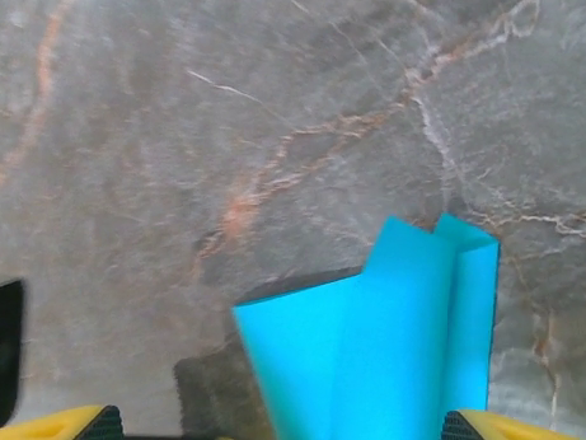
The extra depth of the spot at pixel x=106, y=314 over the paper located at x=402, y=361 is 9 cm.
Of the spot at pixel x=446, y=185 and the spot at pixel x=314, y=406, the lower depth value goes to the spot at pixel x=446, y=185.
The spot at pixel x=238, y=338 has a depth from the camera of 15 cm.
The distance between the lens and the spot at pixel x=448, y=308 is 11 cm.
Of the spot at pixel x=127, y=207 and the spot at pixel x=176, y=48, the more distant from the viewpoint is the spot at pixel x=127, y=207.
Measured point to point, the spot at pixel x=127, y=207 and the paper located at x=402, y=361 are 11 cm apart.
